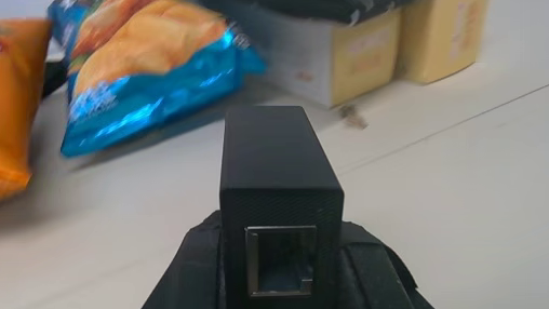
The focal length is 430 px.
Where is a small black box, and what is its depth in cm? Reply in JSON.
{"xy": [282, 195], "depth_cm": 6.6}
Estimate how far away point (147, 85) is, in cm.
25.4
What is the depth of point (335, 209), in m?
0.067
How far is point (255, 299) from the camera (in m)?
0.073
